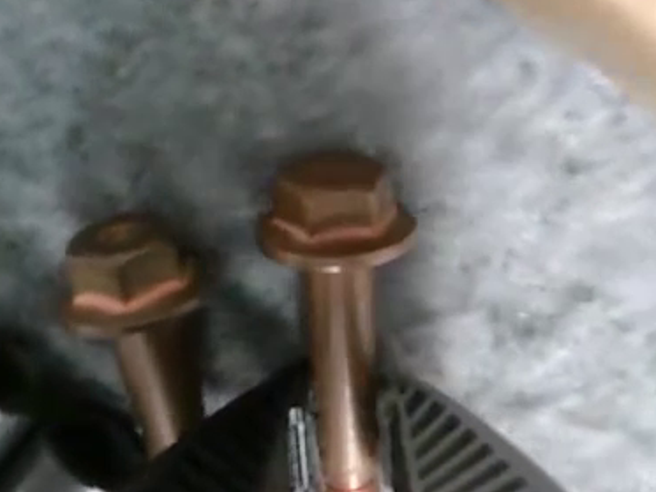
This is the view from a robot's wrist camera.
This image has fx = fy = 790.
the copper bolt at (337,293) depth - 103mm
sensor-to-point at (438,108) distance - 104mm
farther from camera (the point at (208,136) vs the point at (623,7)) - the point at (208,136)
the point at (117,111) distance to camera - 104mm
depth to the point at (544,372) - 118mm
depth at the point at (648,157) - 106mm
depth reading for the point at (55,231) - 109mm
